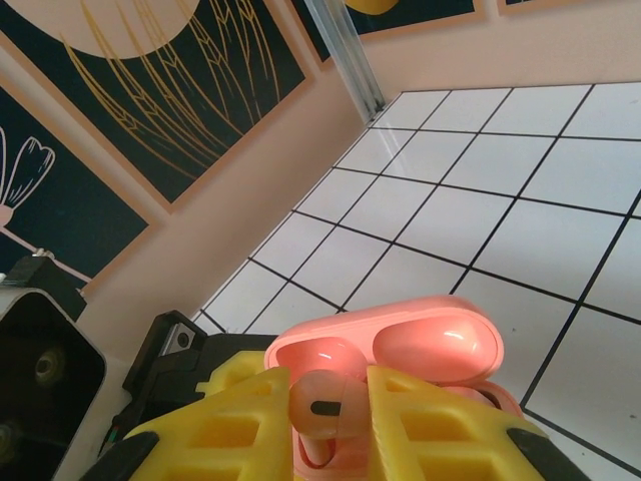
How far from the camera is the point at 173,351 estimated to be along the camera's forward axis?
15.5cm

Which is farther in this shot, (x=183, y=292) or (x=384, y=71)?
(x=384, y=71)

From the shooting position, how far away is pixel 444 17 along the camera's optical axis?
0.543 metres

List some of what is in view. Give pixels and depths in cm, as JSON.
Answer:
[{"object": "pink earbud", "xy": [318, 404], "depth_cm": 8.6}]

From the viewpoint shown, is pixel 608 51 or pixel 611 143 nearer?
pixel 611 143

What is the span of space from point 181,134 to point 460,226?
40.0 cm

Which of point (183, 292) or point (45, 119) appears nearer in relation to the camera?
point (45, 119)

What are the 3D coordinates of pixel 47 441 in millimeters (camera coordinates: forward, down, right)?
(95, 47, -66)

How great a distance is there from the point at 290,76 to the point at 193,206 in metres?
0.267

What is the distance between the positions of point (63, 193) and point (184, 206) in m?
0.155

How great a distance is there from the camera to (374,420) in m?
0.067

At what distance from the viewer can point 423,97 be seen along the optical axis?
653 mm

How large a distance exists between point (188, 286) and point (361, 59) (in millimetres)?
486

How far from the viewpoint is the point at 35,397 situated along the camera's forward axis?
9.3 cm

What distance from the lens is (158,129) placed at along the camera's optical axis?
543mm

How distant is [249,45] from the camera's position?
594mm

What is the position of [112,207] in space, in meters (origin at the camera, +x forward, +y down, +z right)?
(0.530, -0.050, -0.280)

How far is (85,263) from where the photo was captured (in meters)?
0.524
